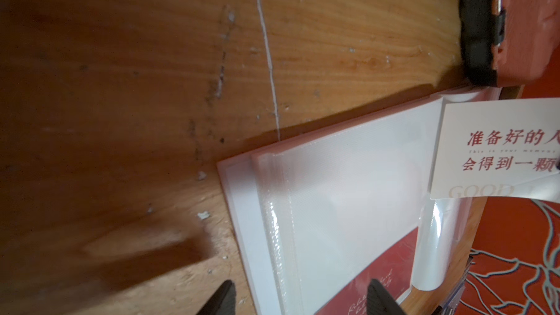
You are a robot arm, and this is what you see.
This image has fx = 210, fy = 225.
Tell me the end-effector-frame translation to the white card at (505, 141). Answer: Right 0.182 m, up 0.027 m, forward 0.114 m.
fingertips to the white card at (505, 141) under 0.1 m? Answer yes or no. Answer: No.
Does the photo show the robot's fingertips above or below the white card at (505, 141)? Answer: Below.
